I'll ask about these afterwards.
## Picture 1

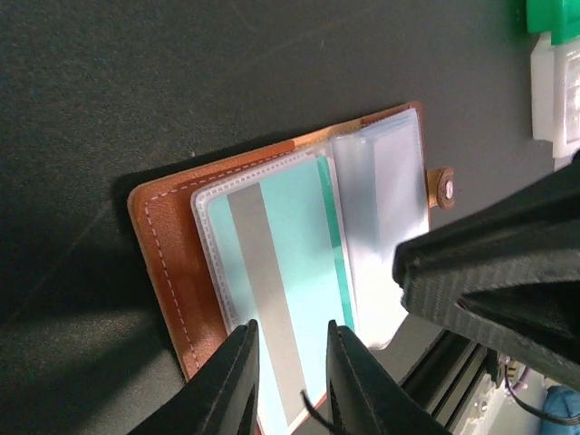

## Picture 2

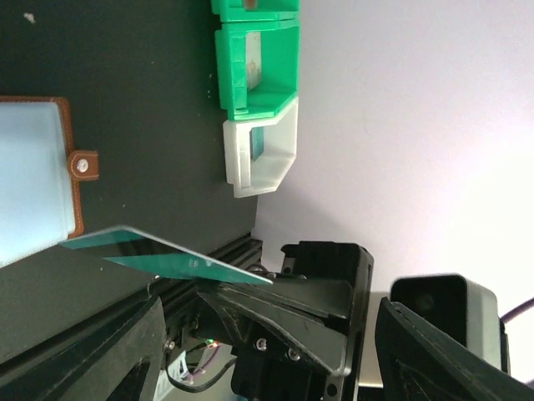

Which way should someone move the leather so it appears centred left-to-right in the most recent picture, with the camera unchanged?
right

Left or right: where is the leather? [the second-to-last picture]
left

